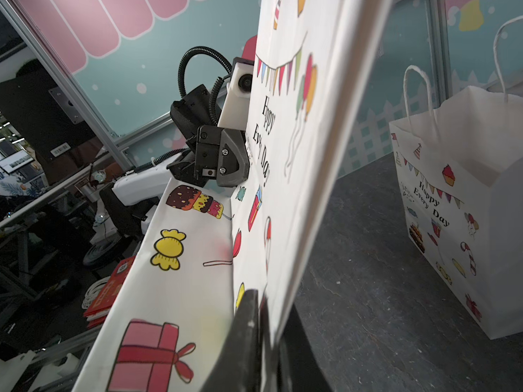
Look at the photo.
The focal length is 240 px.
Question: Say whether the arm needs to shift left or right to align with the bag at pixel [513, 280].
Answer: Right.

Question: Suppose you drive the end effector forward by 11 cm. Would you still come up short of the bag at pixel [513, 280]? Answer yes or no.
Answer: Yes.

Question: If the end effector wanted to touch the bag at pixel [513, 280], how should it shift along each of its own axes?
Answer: Right by 30.6 cm; down by 15.2 cm; forward by 14.7 cm.

